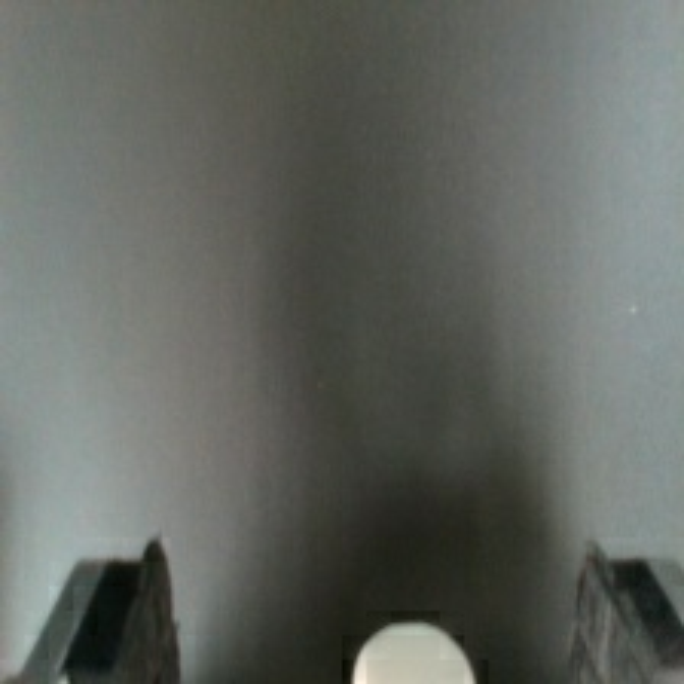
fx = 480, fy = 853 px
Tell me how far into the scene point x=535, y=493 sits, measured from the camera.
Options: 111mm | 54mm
111mm
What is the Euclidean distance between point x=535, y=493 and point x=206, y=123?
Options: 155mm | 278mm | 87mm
87mm
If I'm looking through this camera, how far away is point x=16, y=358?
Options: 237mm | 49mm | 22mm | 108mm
108mm
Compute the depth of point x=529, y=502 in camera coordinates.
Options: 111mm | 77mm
111mm
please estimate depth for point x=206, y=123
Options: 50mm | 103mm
103mm
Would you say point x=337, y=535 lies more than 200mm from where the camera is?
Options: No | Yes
No
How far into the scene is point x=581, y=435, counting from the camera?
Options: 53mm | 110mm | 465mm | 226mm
110mm
